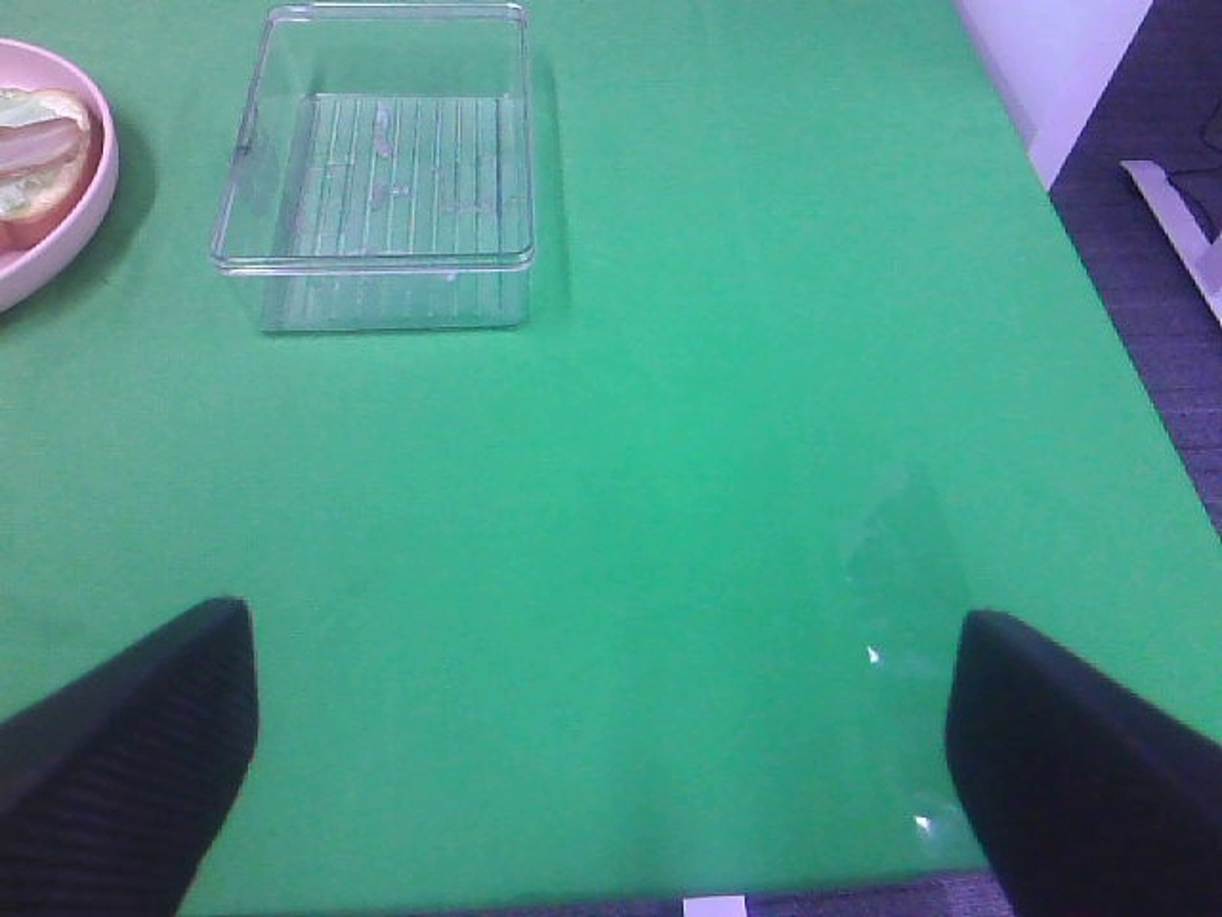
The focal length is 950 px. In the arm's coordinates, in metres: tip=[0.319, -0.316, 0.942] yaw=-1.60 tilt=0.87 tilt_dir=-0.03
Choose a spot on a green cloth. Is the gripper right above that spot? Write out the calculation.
Green cloth: at (613, 577)
Where the gripper would land: (597, 847)
Error right in the image ≈ 0.006 m
Error up in the image ≈ 0.095 m
Image right, in the arm's axes = (cos(yaw), sin(yaw)) = (cos(-1.60), sin(-1.60)) = (-0.029, -1.000)
Image up, in the arm's axes = (-sin(yaw), cos(yaw)) = (1.000, -0.029)
Move = error right × image right + error up × image up = 0.006 × (-0.029, -1.000) + 0.095 × (1.000, -0.029) = (0.095, -0.009) m
New position = tip + move = (0.319, -0.316) + (0.095, -0.009) = (0.414, -0.325) m
Length of the move = √(0.095² + (-0.009)²) = 0.095 m
Lined up (within 0.02 m)? 0.095 ≥ 0.02, so no
